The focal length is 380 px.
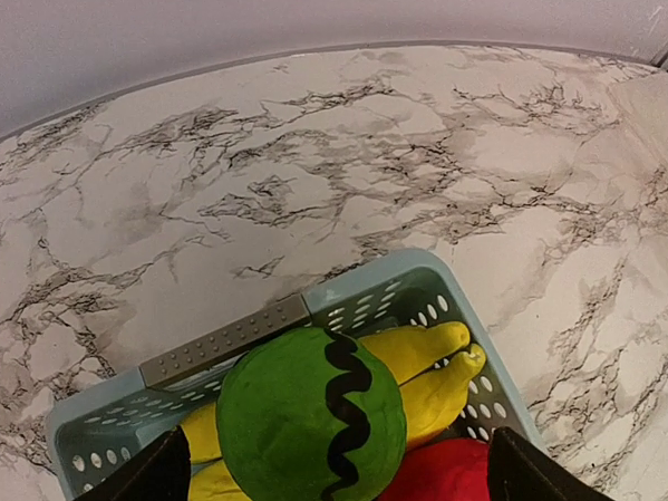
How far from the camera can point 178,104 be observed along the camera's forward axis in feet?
1.013

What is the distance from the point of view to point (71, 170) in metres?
0.280

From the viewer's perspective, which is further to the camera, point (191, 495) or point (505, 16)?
point (505, 16)

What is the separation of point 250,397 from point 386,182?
20.3 cm

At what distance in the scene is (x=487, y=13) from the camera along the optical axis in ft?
1.148

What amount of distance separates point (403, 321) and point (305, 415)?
0.127 meters

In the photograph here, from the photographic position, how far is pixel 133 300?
0.783 feet

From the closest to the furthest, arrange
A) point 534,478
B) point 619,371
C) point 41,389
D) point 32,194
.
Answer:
point 534,478 < point 41,389 < point 619,371 < point 32,194

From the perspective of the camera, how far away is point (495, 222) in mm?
273

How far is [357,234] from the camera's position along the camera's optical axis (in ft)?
0.866

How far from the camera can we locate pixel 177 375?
146 mm

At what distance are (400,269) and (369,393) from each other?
61 mm

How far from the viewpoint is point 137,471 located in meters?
0.067

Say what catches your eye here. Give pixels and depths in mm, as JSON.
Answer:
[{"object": "yellow toy bananas", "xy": [427, 369], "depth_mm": 180}]

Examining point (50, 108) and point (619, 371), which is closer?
point (619, 371)

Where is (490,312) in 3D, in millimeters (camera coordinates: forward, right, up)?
(245, 109, -43)

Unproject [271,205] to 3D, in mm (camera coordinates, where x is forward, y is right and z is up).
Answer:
(271, -45, 33)

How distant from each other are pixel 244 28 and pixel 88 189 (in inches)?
8.30
